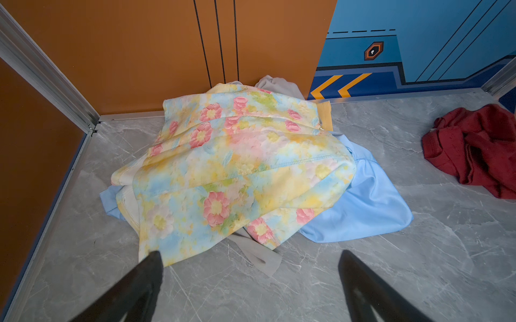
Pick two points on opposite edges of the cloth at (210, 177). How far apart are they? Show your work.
Real size ≈ 34.6 cm
Edges: (136, 200), (336, 138)
Size in the image = √((336 − 136)² + (200 − 138)²) = 209 px
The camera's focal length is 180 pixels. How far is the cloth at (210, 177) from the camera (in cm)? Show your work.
Depth = focal length × real size ÷ size in the image = 180 × 34.6 ÷ 209 = 29.8 cm
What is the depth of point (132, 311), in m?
0.072
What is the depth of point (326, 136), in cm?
31.4
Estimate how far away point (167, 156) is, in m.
0.320
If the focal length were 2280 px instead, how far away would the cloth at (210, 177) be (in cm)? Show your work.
Depth = focal length × real size ÷ size in the image = 2280 × 34.6 ÷ 209 = 377.5 cm
